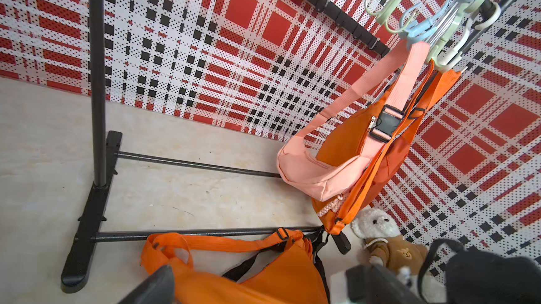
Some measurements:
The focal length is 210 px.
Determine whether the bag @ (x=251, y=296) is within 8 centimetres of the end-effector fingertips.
No
